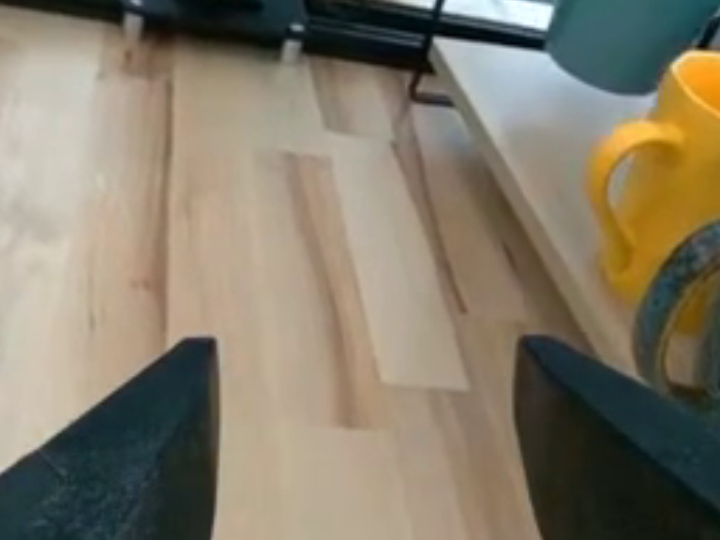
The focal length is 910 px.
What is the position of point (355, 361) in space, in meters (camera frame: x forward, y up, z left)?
(0.408, -0.040, 0.003)

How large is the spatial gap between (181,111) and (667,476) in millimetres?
488

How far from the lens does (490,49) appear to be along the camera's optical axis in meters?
0.609

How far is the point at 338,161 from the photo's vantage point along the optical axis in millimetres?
533

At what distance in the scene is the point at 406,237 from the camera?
19.41 inches

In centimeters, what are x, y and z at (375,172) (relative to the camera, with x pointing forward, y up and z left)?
(53.6, 5.8, -0.8)

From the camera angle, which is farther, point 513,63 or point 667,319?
point 513,63

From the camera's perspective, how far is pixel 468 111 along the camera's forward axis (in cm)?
53.8

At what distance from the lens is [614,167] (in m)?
0.374

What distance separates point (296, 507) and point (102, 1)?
388 millimetres

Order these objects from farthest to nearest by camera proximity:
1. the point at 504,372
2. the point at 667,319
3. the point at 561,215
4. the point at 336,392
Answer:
the point at 561,215 → the point at 504,372 → the point at 336,392 → the point at 667,319

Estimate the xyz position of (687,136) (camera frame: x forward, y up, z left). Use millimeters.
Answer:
(367, 53, -129)

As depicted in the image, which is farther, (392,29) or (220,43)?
(392,29)

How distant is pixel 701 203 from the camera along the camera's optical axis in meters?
0.370

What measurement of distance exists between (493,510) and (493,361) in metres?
0.087

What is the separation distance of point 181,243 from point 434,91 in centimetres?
26.4

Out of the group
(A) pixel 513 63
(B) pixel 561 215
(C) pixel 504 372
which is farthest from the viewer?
(A) pixel 513 63

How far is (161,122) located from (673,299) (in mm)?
324

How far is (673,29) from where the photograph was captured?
19.81 inches

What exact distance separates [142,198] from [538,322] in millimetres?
210

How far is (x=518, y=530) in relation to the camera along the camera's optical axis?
360mm

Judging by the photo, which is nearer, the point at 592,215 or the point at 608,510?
the point at 608,510

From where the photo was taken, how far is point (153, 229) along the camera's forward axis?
0.439 metres
